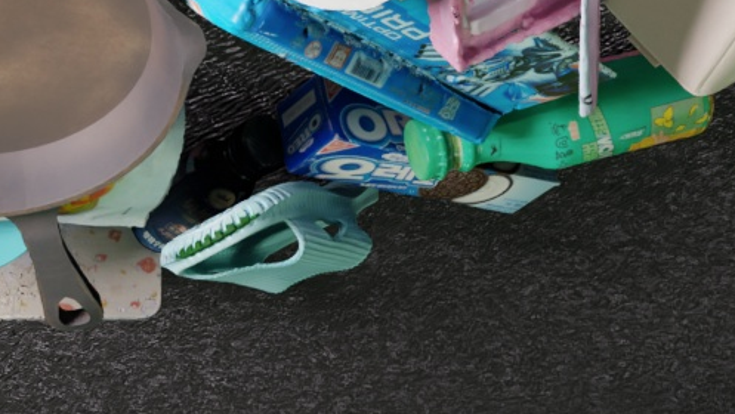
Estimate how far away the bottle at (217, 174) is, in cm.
98.3
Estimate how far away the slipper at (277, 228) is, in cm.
96.9
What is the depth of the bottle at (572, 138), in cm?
92.9
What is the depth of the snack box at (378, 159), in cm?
98.4
